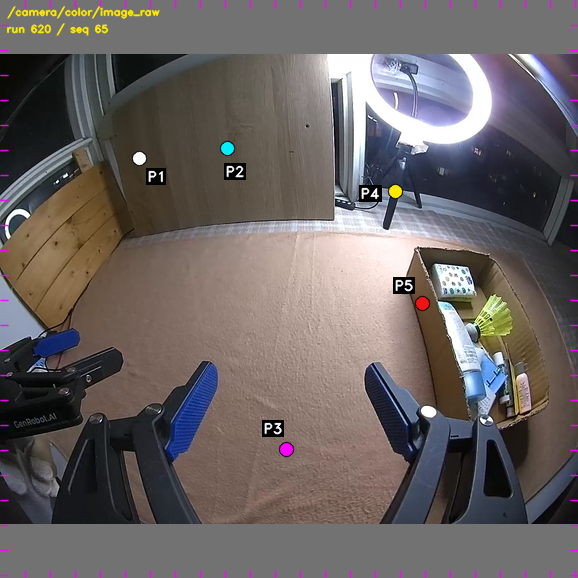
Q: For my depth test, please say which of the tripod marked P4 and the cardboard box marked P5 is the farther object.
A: tripod
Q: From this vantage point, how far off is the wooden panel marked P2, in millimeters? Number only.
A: 343
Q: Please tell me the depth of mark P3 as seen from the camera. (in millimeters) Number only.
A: 184
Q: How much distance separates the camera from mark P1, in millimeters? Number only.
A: 348
